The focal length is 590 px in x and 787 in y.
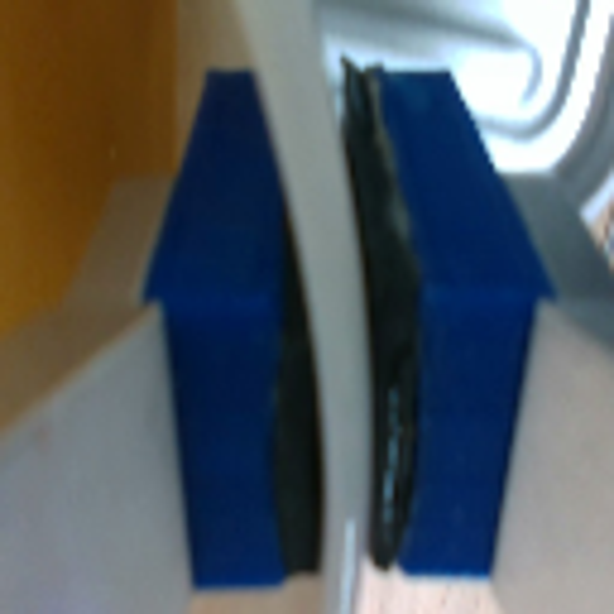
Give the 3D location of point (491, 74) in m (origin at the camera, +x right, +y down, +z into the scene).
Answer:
(0.077, -0.073, 0.251)

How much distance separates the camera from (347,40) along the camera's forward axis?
0.816 feet

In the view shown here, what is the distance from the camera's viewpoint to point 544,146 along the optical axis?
10.19 inches

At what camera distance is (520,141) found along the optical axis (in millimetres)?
258

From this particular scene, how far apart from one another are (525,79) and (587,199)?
5.1 centimetres

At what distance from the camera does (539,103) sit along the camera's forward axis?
0.254 m

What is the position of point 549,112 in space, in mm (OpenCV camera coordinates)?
(103, -62, 255)

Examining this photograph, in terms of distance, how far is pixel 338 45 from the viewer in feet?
0.818

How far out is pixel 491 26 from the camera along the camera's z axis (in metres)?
0.245

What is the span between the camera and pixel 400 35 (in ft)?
0.811

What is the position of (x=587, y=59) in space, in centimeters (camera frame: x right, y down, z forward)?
(11.6, -7.6, 24.8)

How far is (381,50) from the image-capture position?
0.249 meters

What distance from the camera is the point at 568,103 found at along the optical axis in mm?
253
